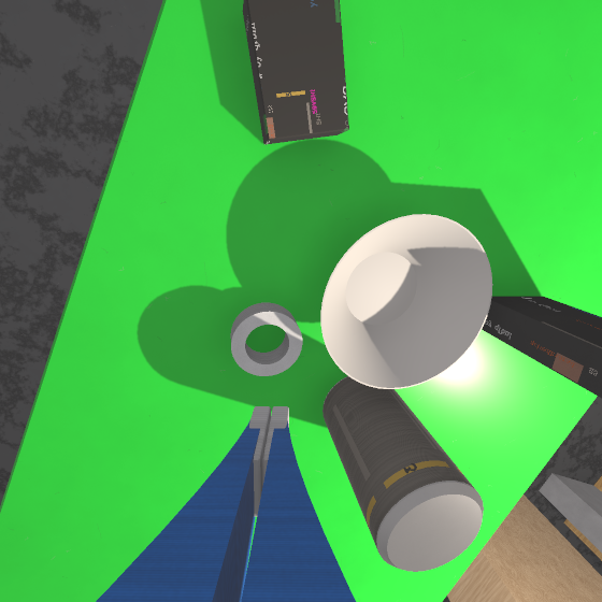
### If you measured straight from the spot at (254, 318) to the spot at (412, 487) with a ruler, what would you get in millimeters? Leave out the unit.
138

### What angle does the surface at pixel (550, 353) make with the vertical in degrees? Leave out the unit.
0

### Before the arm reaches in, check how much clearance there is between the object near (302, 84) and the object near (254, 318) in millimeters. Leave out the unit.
108

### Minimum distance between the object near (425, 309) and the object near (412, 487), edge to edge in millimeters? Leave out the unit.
14

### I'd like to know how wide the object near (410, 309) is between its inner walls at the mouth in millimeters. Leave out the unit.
118

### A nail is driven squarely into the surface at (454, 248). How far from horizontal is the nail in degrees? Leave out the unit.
34

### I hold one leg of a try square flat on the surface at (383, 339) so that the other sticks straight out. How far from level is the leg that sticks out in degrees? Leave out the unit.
35

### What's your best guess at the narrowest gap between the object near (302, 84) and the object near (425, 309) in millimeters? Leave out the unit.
60

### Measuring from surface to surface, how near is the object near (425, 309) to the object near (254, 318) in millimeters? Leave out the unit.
27

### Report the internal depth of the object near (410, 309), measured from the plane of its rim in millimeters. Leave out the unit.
43

